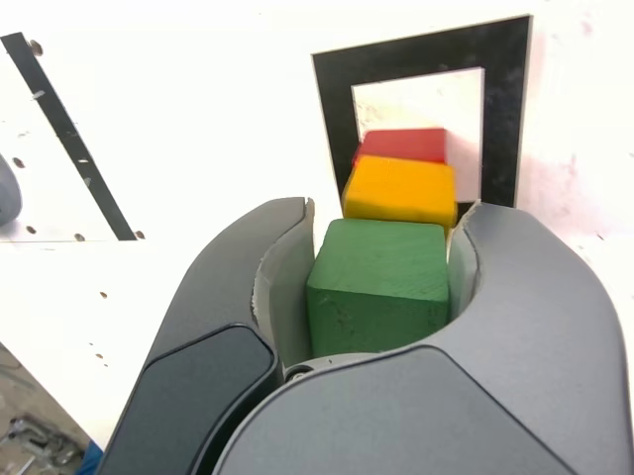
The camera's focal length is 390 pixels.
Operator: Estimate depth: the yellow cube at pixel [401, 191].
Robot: Close to 0.140 metres.
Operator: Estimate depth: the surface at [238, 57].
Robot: Close to 0.202 metres.
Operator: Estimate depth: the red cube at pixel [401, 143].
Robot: Close to 0.183 metres.
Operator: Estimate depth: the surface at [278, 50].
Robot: Close to 0.195 metres.
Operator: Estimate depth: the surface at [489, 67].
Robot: Close to 0.175 metres.
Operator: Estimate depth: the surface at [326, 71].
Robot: Close to 0.195 metres.
